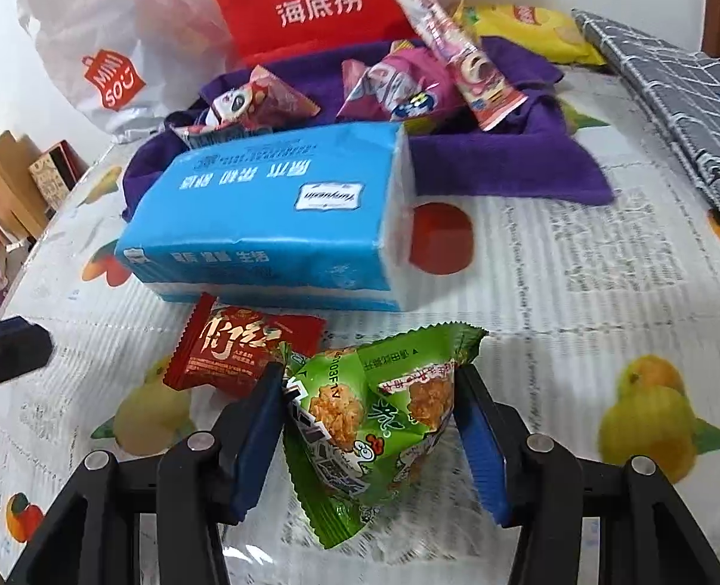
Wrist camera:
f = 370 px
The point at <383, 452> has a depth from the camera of 83 mm.
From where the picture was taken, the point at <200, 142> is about 217 mm away.
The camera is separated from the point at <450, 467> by 128 mm.
